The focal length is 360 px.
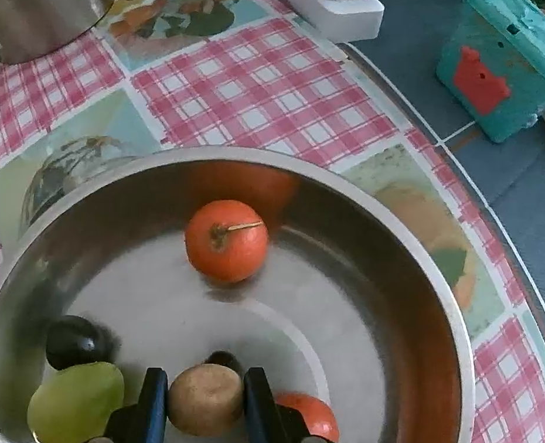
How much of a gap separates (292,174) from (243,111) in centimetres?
6.9

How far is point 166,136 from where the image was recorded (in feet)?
0.64

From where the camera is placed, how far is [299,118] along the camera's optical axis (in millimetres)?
203

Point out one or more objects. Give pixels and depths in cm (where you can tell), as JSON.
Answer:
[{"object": "bowl", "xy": [439, 286], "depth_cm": 13.9}, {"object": "small brown fruit", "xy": [205, 400], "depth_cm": 9.3}, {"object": "teal box", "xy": [507, 59]}]

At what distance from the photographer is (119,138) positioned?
19.3cm

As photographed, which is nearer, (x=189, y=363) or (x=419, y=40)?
(x=189, y=363)

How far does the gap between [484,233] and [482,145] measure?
6.5 centimetres

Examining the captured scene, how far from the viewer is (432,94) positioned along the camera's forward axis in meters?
0.22

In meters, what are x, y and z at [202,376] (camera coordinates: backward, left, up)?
(-0.100, 0.020, -0.047)

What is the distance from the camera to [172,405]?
3.66 inches

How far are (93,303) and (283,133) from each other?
136 mm

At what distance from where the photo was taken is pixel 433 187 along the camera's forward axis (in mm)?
193

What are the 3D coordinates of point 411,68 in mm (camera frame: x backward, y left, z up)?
(-229, -102, 111)

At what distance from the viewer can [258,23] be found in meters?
0.23

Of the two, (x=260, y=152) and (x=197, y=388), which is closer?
(x=197, y=388)

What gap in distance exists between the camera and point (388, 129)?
205 millimetres

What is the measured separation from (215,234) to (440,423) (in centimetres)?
12.8

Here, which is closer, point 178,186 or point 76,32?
point 178,186
